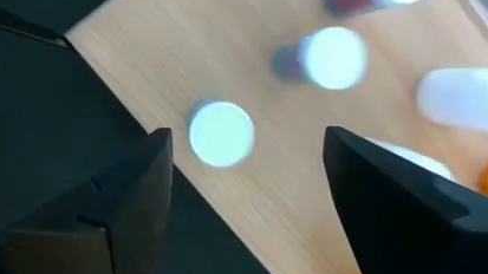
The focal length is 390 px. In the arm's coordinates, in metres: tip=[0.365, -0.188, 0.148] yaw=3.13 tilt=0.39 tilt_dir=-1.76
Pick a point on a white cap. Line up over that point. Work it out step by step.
White cap: at (221, 128)
Where the gripper would land: (240, 133)
Gap right in the image ≈ -0.008 m
Gap up in the image ≈ 0.002 m
Image right, in the arm's axes = (cos(yaw), sin(yaw)) = (cos(3.13), sin(3.13)) = (-1.000, 0.012)
Image up, in the arm's axes = (-sin(yaw), cos(yaw)) = (-0.012, -1.000)
Move = gap right · image right + gap up · image up = -0.008 · (-1.000, 0.012) + 0.002 · (-0.012, -1.000) = (0.008, -0.002) m
Goal = tip + move = (0.365, -0.188) + (0.008, -0.002) = (0.373, -0.190) m
Distance to move = √(0.008² + (-0.002)²) = 0.008 m
Lined up before the move (within 0.02 m)? 0.008 < 0.02, so yes
